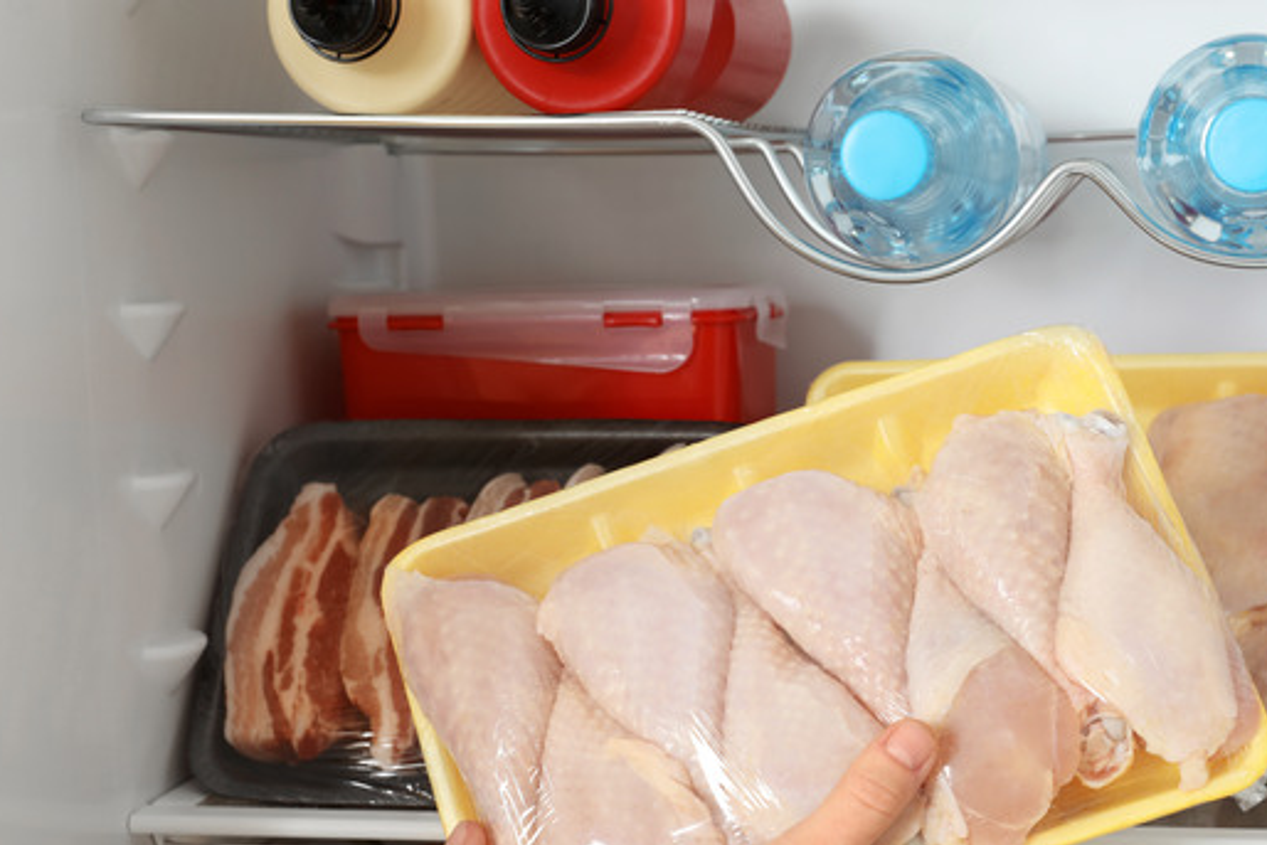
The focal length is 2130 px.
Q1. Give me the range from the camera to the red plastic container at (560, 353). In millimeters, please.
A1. 858

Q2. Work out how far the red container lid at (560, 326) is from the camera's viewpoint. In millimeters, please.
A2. 854

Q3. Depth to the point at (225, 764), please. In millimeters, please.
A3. 783

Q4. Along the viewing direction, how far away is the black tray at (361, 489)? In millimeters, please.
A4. 833

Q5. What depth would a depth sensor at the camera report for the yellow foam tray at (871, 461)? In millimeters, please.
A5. 731

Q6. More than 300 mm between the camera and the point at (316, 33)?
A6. yes

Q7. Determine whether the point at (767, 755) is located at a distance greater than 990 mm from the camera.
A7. no

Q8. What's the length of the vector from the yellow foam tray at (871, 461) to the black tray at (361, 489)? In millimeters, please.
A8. 221

